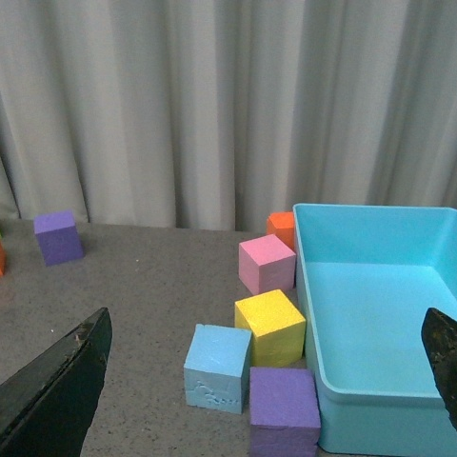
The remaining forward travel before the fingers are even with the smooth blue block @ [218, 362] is 181mm.
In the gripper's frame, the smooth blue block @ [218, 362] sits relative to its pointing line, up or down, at 225mm down.
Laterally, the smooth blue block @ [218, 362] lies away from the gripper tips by 18mm left.
